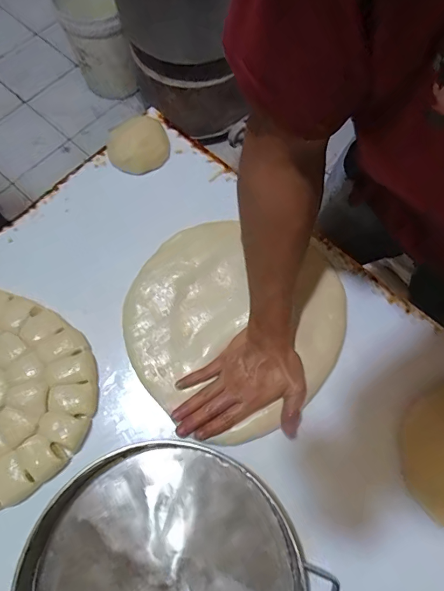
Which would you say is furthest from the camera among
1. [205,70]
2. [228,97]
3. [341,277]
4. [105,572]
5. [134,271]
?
[228,97]

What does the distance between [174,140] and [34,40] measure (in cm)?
174.2

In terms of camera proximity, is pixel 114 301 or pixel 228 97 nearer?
pixel 114 301

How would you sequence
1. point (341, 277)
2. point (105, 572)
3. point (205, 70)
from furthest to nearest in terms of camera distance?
point (205, 70) → point (341, 277) → point (105, 572)

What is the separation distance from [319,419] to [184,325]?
228 mm

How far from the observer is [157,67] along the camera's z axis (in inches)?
54.36

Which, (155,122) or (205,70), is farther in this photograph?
(205,70)

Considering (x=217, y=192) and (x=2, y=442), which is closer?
(x=2, y=442)

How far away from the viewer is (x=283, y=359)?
1.708 feet

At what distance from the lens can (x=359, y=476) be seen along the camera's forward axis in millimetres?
526

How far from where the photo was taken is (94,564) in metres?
0.49

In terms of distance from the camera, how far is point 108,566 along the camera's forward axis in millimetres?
488

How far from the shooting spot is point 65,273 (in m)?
0.64

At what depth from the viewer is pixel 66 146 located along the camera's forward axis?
5.533 ft

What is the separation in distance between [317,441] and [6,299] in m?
0.49

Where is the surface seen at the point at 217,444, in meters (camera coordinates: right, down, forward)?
(-0.006, 0.198, 0.535)

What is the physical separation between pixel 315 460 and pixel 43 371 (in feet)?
1.27

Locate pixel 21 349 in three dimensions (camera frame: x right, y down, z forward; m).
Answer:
(-0.280, 0.075, 0.563)

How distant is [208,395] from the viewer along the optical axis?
54.2 centimetres

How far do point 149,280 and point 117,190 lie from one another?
192 millimetres

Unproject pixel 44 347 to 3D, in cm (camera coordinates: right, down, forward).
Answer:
(-24.9, 7.3, 56.6)

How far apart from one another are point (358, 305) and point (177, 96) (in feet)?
3.84

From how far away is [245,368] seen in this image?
537mm
